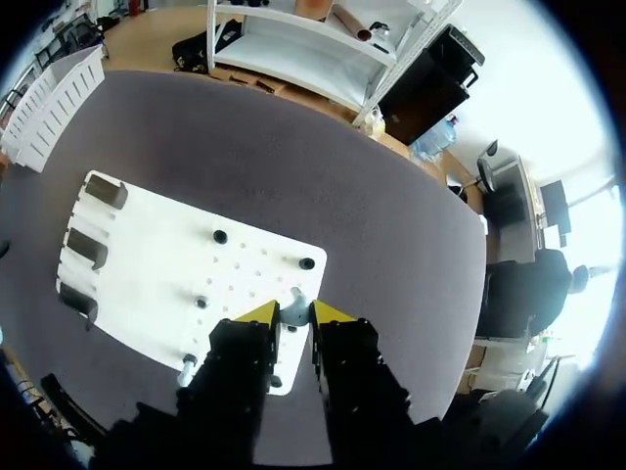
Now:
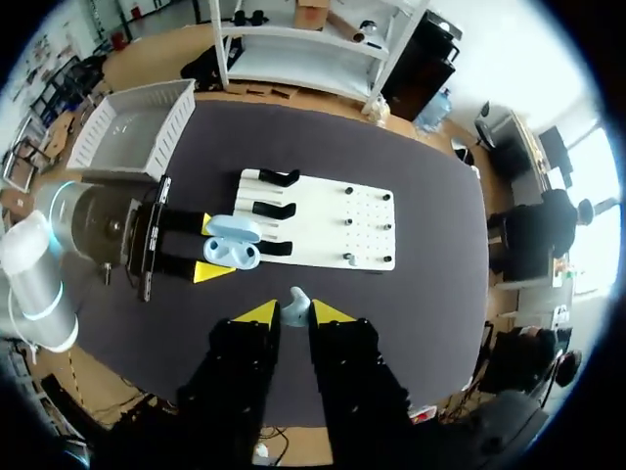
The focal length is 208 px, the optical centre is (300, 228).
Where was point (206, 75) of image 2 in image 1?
[194, 55]
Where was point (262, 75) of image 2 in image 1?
[251, 64]
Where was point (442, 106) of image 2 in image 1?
[446, 135]
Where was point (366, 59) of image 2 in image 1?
[371, 67]
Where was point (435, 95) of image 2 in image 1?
[440, 121]
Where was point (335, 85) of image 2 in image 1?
[327, 87]
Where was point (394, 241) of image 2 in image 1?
[298, 352]
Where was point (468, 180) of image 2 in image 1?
[472, 236]
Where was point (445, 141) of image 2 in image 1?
[440, 174]
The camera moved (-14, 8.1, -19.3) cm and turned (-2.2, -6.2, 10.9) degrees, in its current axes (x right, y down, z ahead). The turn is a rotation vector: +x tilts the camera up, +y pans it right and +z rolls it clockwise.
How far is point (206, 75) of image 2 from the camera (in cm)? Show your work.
Same point in image 1: (194, 55)
Lens distortion: too large to triangulate
Depth ≈ 114.5 cm
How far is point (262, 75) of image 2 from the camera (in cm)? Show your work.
Same point in image 1: (251, 64)
Lens distortion: too large to triangulate
Depth ≈ 119.1 cm
